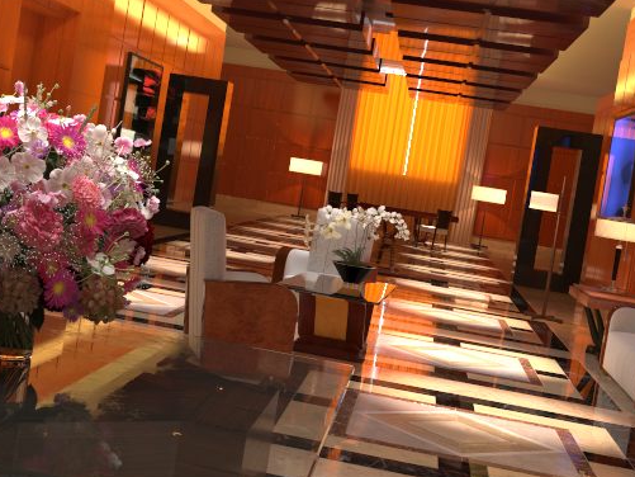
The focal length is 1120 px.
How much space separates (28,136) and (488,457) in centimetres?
394

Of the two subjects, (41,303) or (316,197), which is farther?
(316,197)

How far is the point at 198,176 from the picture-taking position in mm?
18197

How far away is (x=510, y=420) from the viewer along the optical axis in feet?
22.5

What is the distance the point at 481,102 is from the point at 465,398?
17.8 meters

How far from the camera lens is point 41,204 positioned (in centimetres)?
240

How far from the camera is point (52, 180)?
2442 millimetres

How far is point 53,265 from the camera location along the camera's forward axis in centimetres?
247

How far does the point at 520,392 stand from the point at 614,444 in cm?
128

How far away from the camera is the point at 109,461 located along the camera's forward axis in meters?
1.94

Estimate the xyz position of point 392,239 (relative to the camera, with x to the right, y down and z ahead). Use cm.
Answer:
(160, 1, 2454)

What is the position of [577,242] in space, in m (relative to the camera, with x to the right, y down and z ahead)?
(3.98, 0.06, 17.68)

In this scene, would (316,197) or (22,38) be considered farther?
(316,197)

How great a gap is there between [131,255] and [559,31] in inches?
437

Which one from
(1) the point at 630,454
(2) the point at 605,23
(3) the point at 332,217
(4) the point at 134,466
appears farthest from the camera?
(2) the point at 605,23

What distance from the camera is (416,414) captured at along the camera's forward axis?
6572 mm

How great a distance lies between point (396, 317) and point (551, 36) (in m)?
4.45

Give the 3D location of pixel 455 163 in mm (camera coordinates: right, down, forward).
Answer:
(3528, -1947, 29161)

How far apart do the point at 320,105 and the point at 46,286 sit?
2739cm

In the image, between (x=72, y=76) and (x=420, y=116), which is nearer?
(x=72, y=76)

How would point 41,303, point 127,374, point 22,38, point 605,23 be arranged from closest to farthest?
point 41,303, point 127,374, point 22,38, point 605,23

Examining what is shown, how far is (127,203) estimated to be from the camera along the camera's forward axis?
2.84m

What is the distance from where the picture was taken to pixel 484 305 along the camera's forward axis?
45.2ft
